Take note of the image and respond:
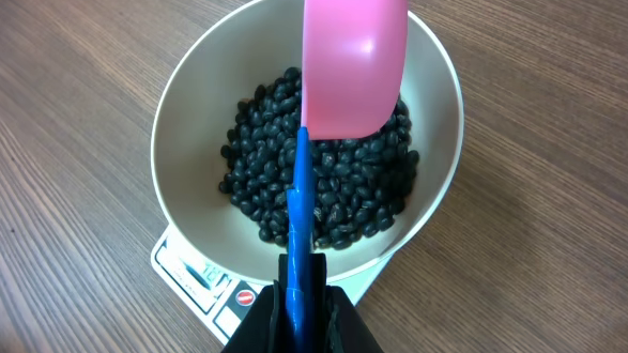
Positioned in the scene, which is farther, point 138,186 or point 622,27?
point 138,186

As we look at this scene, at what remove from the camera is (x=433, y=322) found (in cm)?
23.2

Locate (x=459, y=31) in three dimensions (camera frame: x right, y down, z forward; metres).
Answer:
(0.116, -0.116, 0.279)

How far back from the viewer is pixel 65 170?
0.345 metres

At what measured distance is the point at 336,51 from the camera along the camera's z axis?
0.346ft

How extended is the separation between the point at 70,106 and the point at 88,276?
0.187 meters

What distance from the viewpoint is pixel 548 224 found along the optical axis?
0.231 meters

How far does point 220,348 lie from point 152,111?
226 mm

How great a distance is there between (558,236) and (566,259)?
0.56 inches

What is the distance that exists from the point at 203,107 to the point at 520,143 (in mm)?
221

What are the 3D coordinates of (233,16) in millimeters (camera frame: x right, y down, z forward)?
(-48, -96, 207)

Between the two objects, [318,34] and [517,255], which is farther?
[517,255]

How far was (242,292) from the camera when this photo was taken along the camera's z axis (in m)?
0.249

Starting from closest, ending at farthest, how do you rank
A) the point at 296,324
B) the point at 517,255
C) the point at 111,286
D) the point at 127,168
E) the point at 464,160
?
the point at 296,324 → the point at 517,255 → the point at 464,160 → the point at 111,286 → the point at 127,168

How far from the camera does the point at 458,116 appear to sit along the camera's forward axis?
15.9cm

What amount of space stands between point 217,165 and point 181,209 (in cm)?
5.4

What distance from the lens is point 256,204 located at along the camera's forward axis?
0.229 meters

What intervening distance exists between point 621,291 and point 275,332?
24.2 cm

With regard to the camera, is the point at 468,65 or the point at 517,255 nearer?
the point at 517,255

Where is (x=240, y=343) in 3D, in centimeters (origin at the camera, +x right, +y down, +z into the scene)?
(-1.4, 3.1, 6.3)

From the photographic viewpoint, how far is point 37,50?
0.403 meters

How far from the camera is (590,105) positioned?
0.795 ft

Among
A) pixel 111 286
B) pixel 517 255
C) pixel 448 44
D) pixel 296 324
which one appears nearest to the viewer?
pixel 296 324
